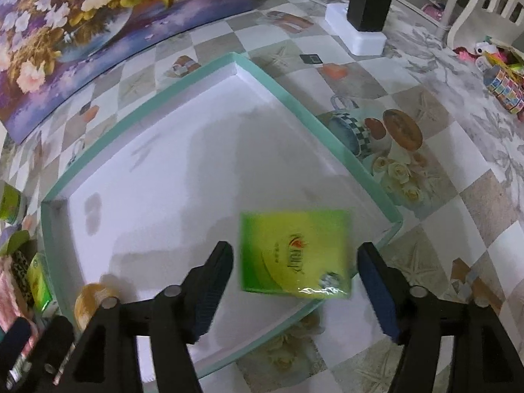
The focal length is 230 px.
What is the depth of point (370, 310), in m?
0.15
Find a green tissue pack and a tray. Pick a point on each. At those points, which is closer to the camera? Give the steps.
Green tissue pack: at (296, 254), depth ≈ 13.5 cm
Tray: at (222, 144), depth ≈ 20.1 cm
Compare the depths: 13.5 < 20.1
Closer: green tissue pack
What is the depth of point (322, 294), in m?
0.12
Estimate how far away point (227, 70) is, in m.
0.23
